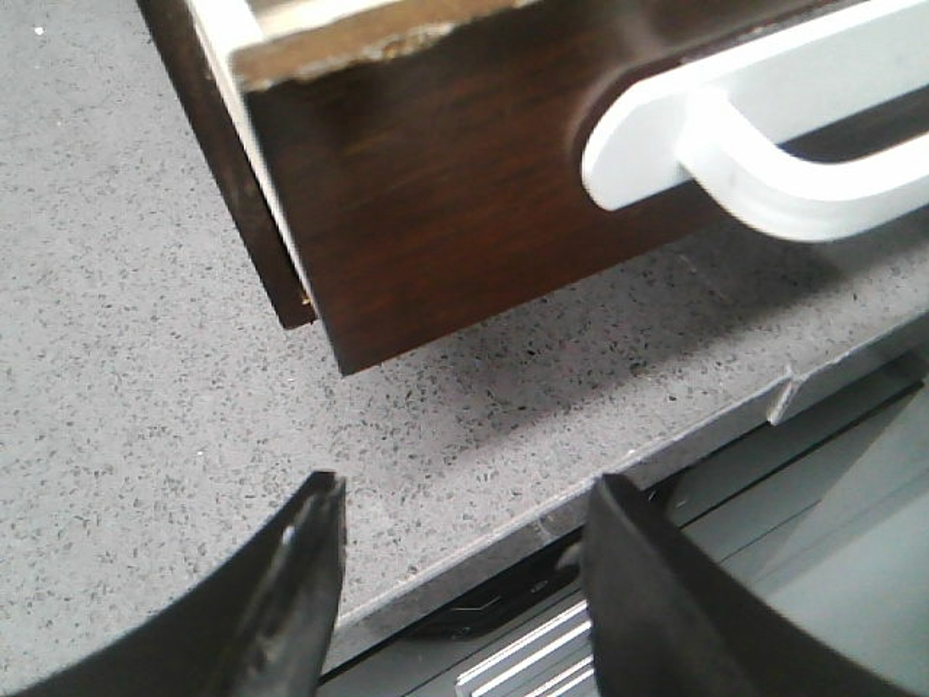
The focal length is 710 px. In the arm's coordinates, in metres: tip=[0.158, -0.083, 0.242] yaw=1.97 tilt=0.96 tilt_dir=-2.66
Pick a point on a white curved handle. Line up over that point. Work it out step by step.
White curved handle: pixel (788, 196)
Going straight down, the gripper lands at: (491, 666)
Error right in the picture ≈ 0.057 m
Error up in the picture ≈ 0.051 m
Picture right, in the arm's axes = (cos(yaw), sin(yaw)) = (cos(1.97), sin(1.97)) = (-0.389, 0.921)
Picture up, in the arm's axes = (-sin(yaw), cos(yaw)) = (-0.921, -0.389)
Move = error right * picture right + error up * picture up = 0.057 * (-0.389, 0.921) + 0.051 * (-0.921, -0.389) = (-0.069, 0.033) m
Target = tip + move = (0.158, -0.083) + (-0.069, 0.033) = (0.089, -0.050) m
Length of the move = sqrt((-0.069)^2 + 0.033^2) = 0.076 m
Lined up to begin with (within 0.02 m)? 0.076 >= 0.02, so no
